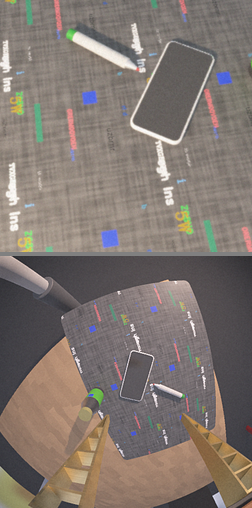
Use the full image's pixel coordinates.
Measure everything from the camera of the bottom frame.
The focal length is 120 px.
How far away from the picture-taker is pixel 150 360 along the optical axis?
0.353 meters

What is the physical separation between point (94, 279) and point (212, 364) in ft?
3.484

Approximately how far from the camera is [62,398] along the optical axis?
1.285 feet

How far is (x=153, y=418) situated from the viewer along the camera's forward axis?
0.411 m

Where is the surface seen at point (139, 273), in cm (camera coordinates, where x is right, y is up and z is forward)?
(9.5, 92.1, 76.0)

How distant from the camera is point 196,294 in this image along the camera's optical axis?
0.791 meters

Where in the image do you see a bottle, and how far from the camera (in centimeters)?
(91, 404), 27.7 centimeters

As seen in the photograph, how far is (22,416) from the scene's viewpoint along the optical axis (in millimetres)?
415

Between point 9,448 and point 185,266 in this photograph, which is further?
point 9,448

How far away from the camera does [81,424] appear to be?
418 millimetres

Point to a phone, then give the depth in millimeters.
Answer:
(136, 375), 364 millimeters

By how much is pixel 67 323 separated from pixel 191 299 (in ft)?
1.315

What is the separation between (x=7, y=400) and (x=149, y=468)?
5.706 ft

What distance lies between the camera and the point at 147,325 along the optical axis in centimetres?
33.4

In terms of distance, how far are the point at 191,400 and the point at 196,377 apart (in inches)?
3.45

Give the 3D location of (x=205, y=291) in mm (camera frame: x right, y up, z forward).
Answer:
(720, 866, 776)

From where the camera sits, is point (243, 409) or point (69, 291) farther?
point (243, 409)

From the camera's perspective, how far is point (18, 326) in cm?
84.7

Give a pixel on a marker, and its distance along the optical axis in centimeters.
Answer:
(169,390), 36.8 centimeters

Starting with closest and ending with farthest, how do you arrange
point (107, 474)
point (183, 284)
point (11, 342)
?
point (183, 284) → point (107, 474) → point (11, 342)
